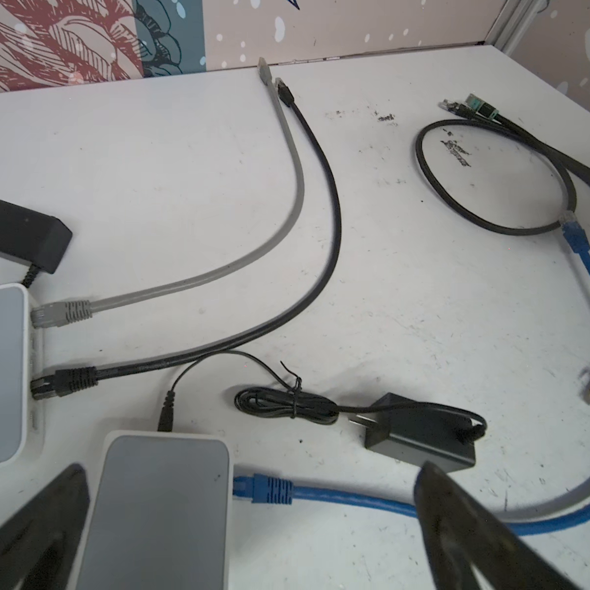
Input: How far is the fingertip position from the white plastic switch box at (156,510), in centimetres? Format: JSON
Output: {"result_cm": 9.6}
